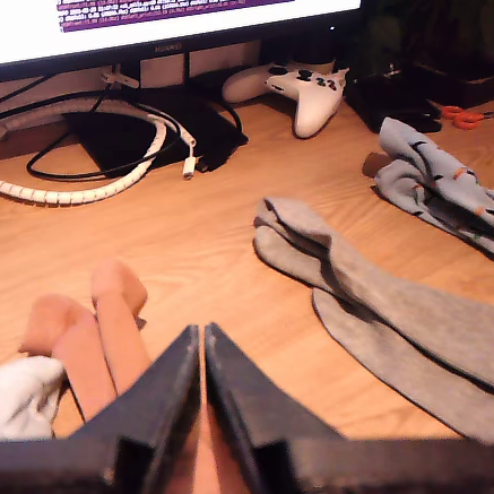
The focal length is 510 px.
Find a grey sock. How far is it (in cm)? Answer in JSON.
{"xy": [426, 182], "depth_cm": 49.2}
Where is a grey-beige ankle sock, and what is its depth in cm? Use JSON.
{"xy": [456, 355], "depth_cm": 37.0}
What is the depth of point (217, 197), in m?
0.523
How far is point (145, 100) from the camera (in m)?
0.660
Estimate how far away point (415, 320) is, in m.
0.396
